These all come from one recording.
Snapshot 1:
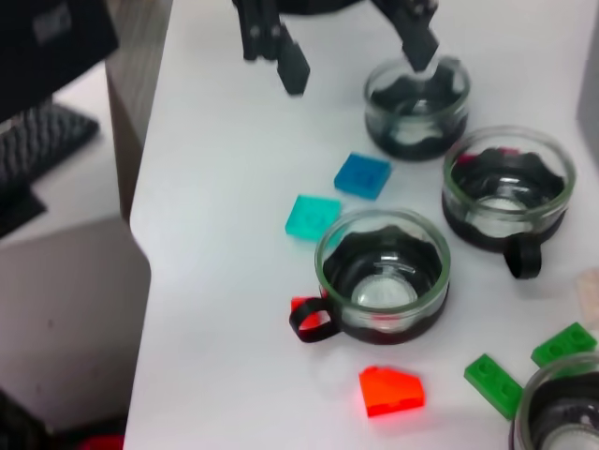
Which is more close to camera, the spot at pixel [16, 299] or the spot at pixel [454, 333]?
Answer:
spot at pixel [454, 333]
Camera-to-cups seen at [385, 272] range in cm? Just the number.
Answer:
36.8
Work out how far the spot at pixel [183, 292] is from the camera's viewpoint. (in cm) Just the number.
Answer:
38.4
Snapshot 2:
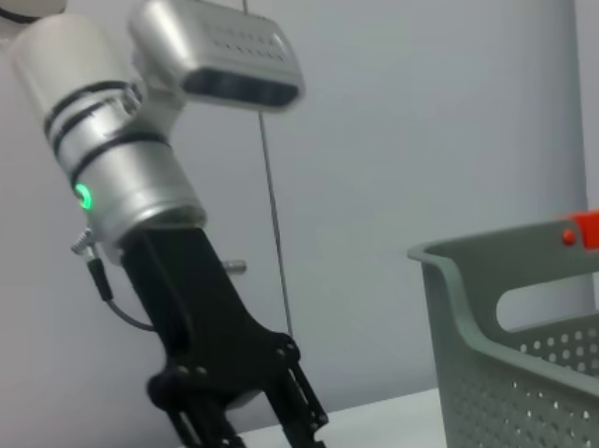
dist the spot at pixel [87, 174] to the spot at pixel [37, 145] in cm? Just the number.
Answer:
32.9
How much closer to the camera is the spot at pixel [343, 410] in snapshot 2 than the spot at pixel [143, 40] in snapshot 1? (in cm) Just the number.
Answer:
125.8
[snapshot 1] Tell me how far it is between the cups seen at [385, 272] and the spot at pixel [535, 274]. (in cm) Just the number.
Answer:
8.9
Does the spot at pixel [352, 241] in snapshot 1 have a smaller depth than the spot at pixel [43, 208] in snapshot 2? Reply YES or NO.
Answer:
YES
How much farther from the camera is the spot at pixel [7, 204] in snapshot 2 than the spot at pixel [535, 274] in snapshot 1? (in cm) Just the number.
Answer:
45.0
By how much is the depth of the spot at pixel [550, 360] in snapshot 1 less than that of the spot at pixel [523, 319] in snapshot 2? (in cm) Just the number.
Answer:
60.1
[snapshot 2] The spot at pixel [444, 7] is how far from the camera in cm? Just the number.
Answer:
87.2
